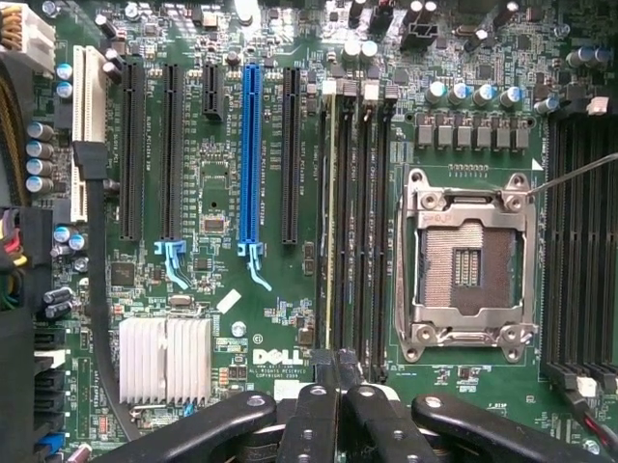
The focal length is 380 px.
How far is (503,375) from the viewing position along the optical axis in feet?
0.678

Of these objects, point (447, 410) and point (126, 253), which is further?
point (126, 253)

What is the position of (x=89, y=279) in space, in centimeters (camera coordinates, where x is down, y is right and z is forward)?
(2.2, -11.0, 19.0)

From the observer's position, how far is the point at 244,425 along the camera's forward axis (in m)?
0.091

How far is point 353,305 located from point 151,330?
10.4 cm

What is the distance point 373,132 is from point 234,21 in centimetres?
9.4

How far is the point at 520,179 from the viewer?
0.677ft

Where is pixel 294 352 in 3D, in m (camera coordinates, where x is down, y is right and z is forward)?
(0.062, -0.007, 0.203)

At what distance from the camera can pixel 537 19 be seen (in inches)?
8.06

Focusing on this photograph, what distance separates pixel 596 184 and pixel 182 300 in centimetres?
23.1

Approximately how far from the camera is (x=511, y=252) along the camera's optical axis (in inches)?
8.00

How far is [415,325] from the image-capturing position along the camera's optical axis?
0.200 meters

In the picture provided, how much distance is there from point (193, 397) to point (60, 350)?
0.250ft

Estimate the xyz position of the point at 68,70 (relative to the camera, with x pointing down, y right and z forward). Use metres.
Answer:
(-0.083, -0.120, 0.188)

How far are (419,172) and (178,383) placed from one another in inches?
6.55

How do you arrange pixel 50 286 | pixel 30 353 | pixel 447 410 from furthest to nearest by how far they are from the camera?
1. pixel 50 286
2. pixel 30 353
3. pixel 447 410

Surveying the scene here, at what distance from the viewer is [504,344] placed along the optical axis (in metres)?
0.202

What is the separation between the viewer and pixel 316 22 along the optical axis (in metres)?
0.201

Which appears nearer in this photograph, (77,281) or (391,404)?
(391,404)

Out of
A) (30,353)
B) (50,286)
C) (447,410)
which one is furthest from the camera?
(50,286)

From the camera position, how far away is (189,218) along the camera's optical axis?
20.0 cm

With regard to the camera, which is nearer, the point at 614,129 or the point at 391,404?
the point at 391,404

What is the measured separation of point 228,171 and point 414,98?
10.7cm
